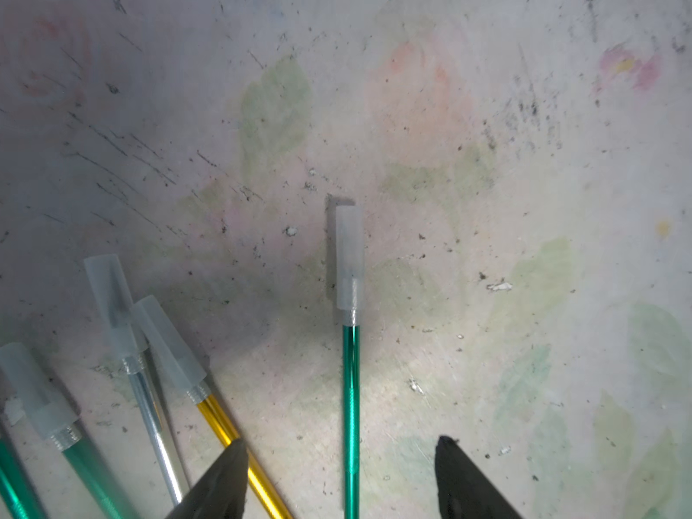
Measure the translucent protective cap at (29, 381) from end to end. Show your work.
True size ≈ 4.0 cm
Edge pixels: (6, 345), (60, 430)
Size in the image = √((60 - 6)² + (430 - 345)²) = 101 px
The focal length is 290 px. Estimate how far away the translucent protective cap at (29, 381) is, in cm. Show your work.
Depth = focal length × true size / size in the image = 290 × 4.0 / 101 = 11.5 cm
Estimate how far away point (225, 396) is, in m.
0.131
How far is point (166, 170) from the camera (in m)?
0.117
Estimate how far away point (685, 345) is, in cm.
14.2
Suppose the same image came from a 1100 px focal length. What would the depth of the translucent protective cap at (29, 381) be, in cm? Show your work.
Depth = focal length × true size / size in the image = 1100 × 4.0 / 101 = 43.6 cm
